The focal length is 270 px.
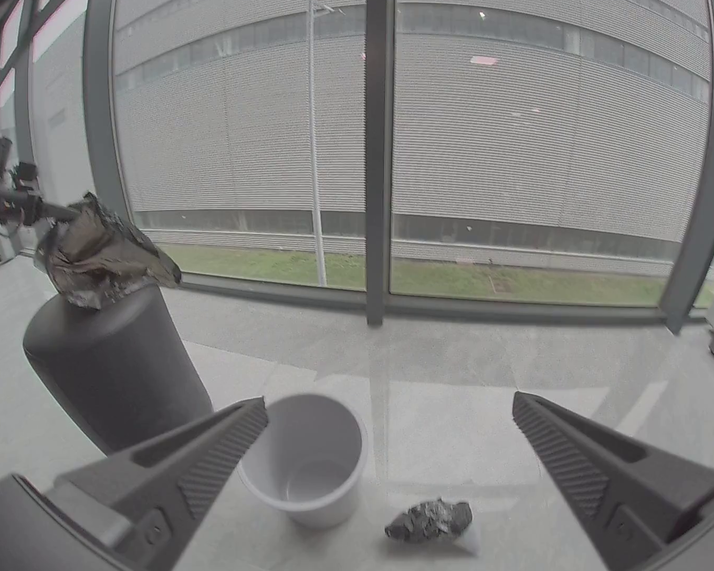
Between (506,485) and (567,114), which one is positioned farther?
(567,114)

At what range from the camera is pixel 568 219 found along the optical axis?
2.718ft

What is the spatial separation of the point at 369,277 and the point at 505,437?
2.221 ft

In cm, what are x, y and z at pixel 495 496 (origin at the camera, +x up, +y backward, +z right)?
(-50.3, -50.1, 30.8)

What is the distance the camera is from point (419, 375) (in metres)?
0.85

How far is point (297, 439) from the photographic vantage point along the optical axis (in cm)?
57.2

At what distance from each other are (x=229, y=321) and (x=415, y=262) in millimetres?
815

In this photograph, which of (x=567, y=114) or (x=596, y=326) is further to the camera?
(x=596, y=326)

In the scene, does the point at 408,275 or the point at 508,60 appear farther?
the point at 408,275

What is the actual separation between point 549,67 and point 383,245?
0.85 m

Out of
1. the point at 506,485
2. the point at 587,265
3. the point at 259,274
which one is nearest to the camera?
the point at 506,485

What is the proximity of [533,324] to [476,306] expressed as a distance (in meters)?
0.27

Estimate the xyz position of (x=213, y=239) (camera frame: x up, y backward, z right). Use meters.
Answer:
(0.210, -1.230, -0.697)

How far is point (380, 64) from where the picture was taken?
642mm

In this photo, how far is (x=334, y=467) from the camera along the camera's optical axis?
594mm

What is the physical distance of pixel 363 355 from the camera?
938mm

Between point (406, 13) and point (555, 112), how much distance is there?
1.970 ft

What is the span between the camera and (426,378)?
2.742 feet

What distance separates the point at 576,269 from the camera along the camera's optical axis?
3.001 ft

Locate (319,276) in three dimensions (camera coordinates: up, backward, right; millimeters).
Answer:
(37, -1205, -166)

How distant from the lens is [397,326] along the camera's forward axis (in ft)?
3.49

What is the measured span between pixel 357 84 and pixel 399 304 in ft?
2.77

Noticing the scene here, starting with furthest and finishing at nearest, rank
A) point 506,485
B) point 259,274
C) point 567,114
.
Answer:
point 259,274 → point 567,114 → point 506,485
